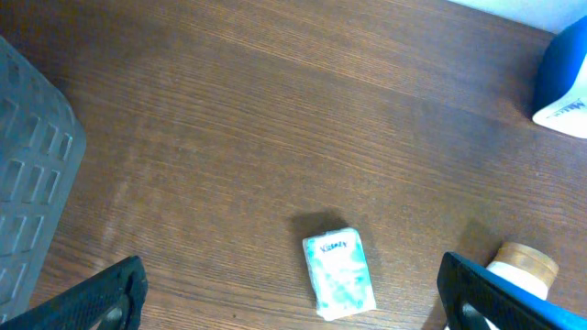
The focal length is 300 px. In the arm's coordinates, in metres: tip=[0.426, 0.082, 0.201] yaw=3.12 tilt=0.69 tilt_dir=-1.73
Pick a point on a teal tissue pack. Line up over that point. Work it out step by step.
Teal tissue pack: at (333, 248)
Going straight down, the gripper lands at: (269, 245)
Offset right in the picture ≈ 0.058 m
Offset up in the picture ≈ -0.002 m
Picture right, in the arm's axes = (cos(yaw), sin(yaw)) = (cos(3.12), sin(3.12)) = (-1.000, 0.022)
Picture up, in the arm's axes = (-sin(yaw), cos(yaw)) = (-0.022, -1.000)
Move = offset right · picture right + offset up · picture up = 0.058 · (-1.000, 0.022) + (-0.002) · (-0.022, -1.000) = (-0.058, 0.003) m
Target = tip + move = (0.426, 0.082) + (-0.058, 0.003) = (0.368, 0.085) m
Length of the move = √((-0.058)² + 0.003²) = 0.058 m
Lined up before the move (within 0.02 m)? 0.058 ≥ 0.02, so no
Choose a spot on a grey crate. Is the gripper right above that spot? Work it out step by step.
Grey crate: at (41, 131)
Going straight down, the gripper lands at: (269, 245)
Offset right in the picture ≈ -0.170 m
Offset up in the picture ≈ 0.081 m
Picture right, in the arm's axes = (cos(yaw), sin(yaw)) = (cos(3.12), sin(3.12)) = (-1.000, 0.022)
Picture up, in the arm's axes = (-sin(yaw), cos(yaw)) = (-0.022, -1.000)
Move = offset right · picture right + offset up · picture up = -0.170 · (-1.000, 0.022) + 0.081 · (-0.022, -1.000) = (0.168, -0.085) m
Target = tip + move = (0.426, 0.082) + (0.168, -0.085) = (0.594, -0.003) m
Length of the move = √(0.168² + (-0.085)²) = 0.188 m
Lined up (within 0.02 m)? 0.188 ≥ 0.02, so no
